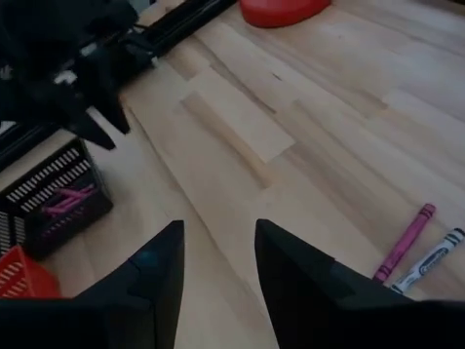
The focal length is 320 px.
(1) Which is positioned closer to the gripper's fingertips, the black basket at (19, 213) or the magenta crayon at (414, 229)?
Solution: The magenta crayon
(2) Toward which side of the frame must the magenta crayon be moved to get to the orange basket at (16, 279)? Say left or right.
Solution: Left
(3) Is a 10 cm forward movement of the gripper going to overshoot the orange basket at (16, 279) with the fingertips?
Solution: No
